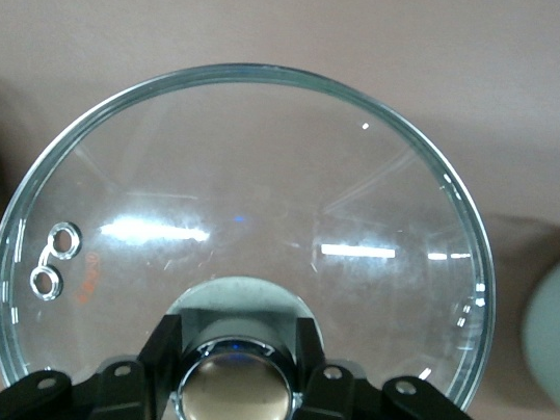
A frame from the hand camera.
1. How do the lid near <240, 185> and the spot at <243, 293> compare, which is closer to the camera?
the spot at <243, 293>
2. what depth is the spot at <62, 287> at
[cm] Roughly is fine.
18 centimetres
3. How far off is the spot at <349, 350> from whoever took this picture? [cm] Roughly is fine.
21 centimetres
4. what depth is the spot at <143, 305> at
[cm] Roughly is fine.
19 centimetres
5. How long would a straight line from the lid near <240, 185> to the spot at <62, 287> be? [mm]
96 millimetres
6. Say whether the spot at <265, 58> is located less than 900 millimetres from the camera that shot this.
yes
